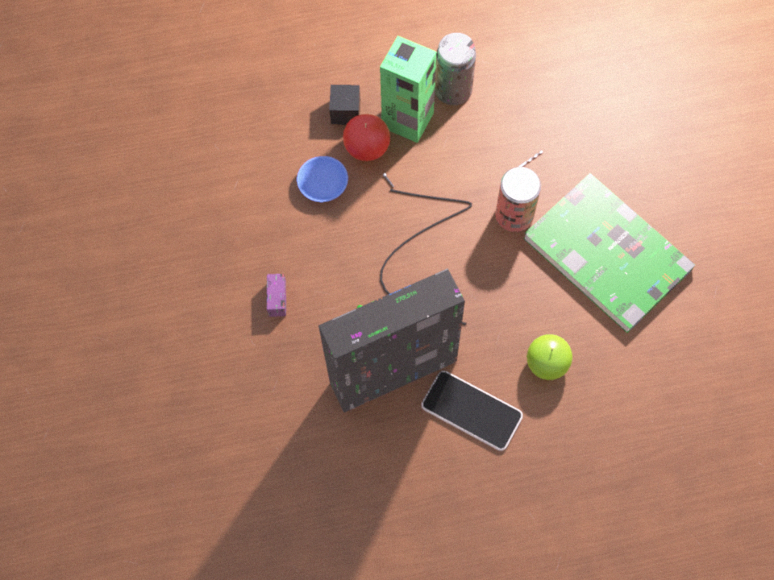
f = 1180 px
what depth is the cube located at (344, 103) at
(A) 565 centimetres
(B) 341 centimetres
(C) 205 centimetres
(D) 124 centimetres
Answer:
C
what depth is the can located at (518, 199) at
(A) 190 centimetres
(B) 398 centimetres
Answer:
A
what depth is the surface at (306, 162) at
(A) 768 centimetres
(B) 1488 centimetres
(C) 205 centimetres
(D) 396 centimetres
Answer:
C
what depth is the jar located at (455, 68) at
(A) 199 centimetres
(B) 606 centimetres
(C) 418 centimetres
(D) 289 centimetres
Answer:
A
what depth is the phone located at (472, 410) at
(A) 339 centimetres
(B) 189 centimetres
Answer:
B
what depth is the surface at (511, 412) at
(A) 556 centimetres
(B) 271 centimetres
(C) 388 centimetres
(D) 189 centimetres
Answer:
D
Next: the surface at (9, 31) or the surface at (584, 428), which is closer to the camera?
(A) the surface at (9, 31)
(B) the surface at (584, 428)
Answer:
B
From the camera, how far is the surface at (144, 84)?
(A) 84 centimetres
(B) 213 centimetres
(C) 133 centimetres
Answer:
B
